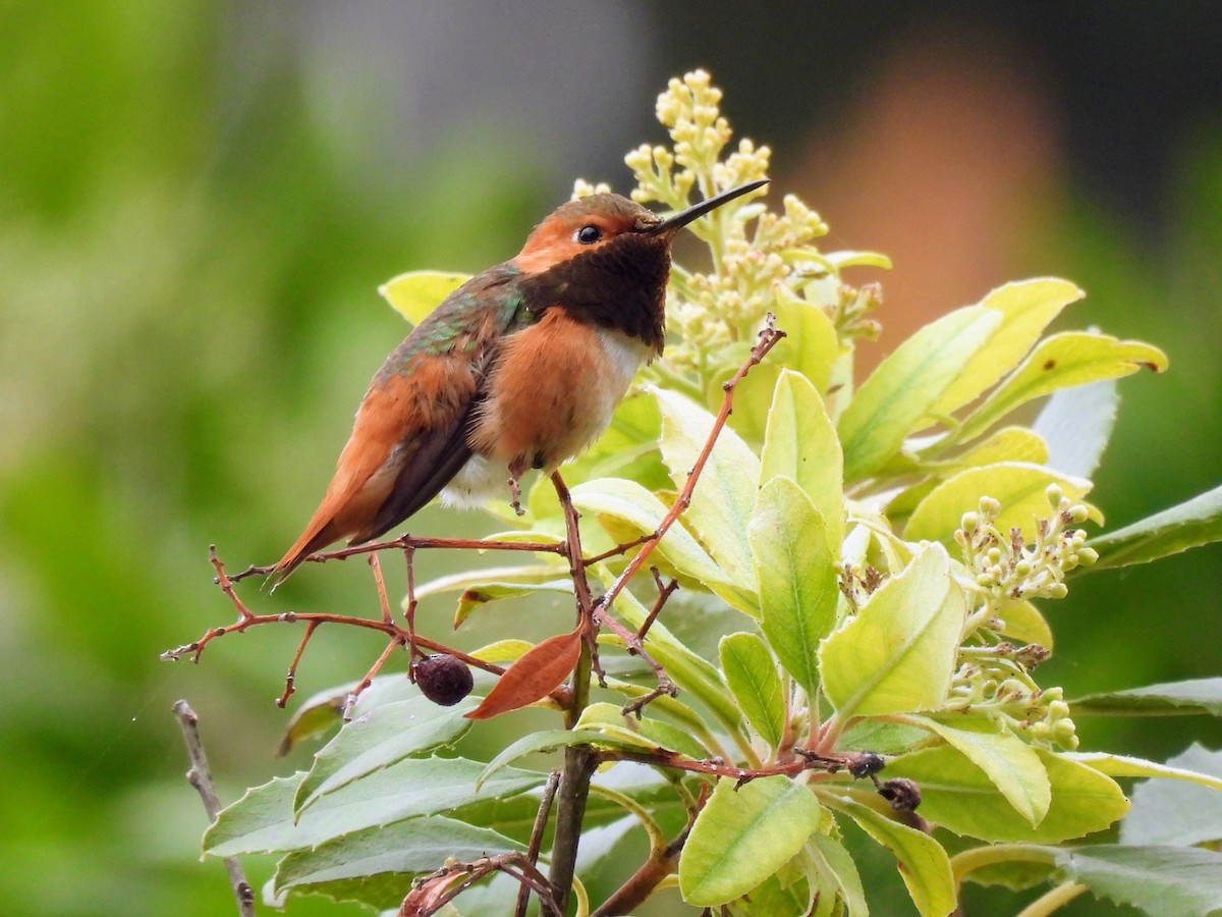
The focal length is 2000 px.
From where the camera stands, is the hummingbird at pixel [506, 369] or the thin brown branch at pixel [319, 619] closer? The thin brown branch
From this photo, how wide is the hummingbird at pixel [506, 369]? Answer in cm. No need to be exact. 3 cm
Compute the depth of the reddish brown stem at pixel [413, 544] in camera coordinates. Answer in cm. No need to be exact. 25 cm
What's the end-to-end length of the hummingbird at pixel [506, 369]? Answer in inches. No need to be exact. 4 in
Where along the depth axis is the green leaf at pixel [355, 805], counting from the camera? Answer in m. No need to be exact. 0.26 m
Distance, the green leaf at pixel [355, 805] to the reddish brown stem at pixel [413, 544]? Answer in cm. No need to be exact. 4 cm
